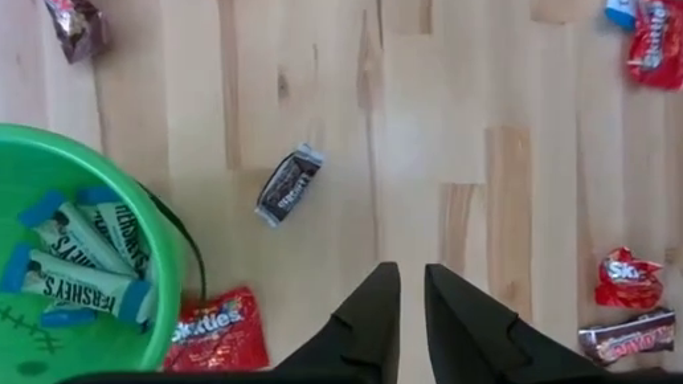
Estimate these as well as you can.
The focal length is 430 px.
In this picture, how far from the camera is the red packet at pixel <657, 62> in meters? Approximately 0.378 m
Tell me how long the small dark sweet at pixel <281, 195> is, end to end. (in meters) Approximately 0.066 m
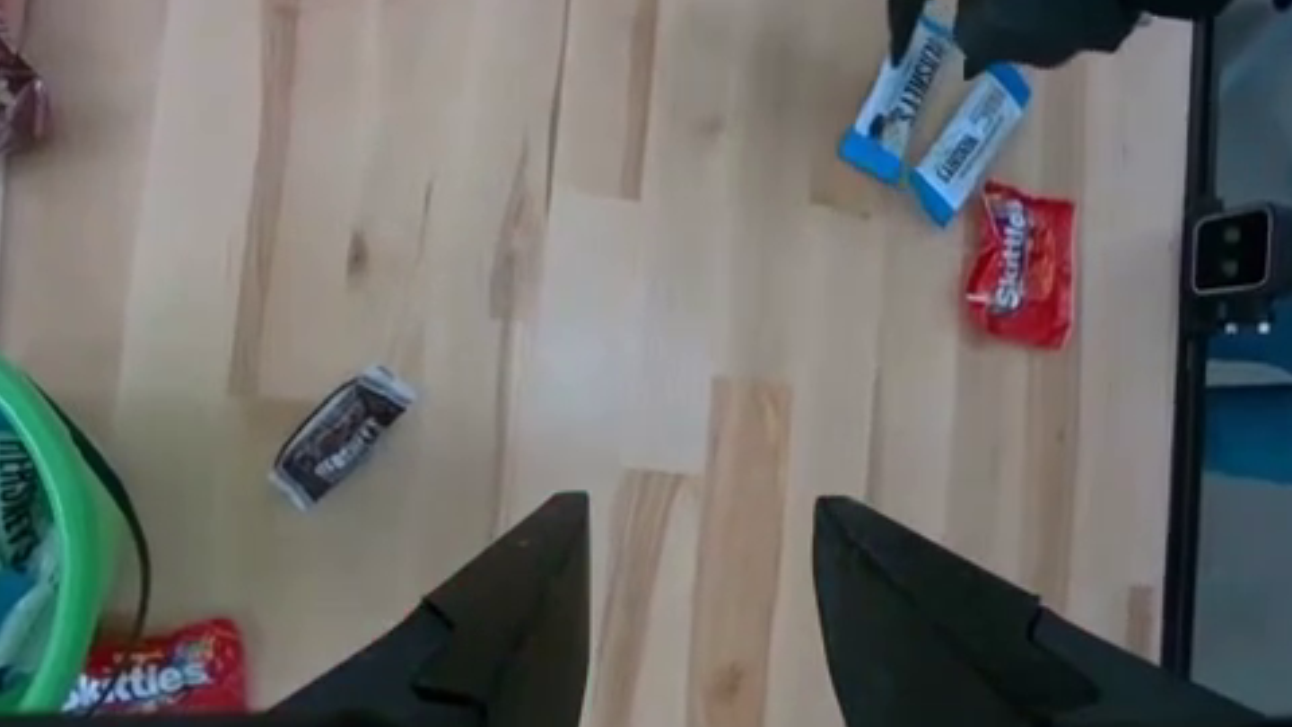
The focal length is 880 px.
In this picture, how far from the camera is the red packet at pixel <1024, 262> in meters? Approximately 0.452 m
